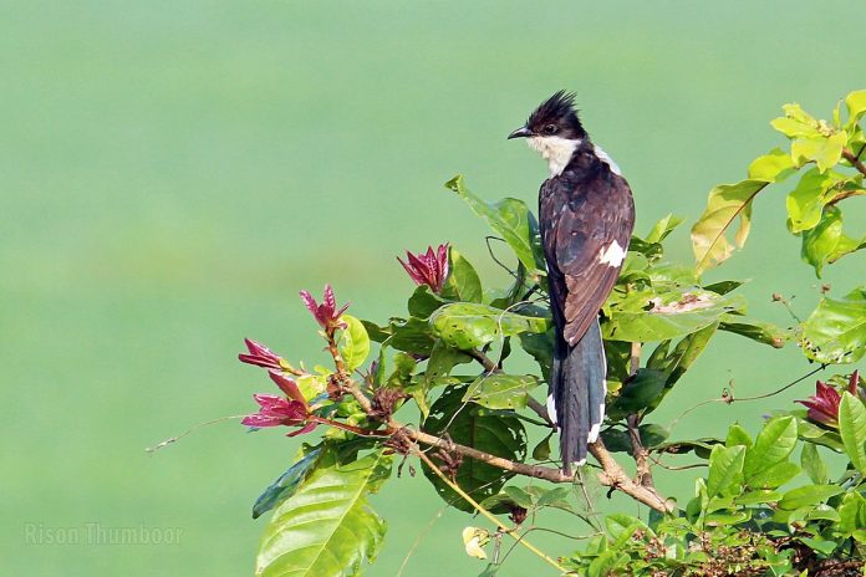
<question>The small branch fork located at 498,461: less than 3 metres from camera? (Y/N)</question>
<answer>Y</answer>
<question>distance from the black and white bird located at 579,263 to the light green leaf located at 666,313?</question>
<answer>about 0.36 metres</answer>
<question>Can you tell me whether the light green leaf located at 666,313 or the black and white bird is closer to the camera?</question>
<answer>the light green leaf</answer>
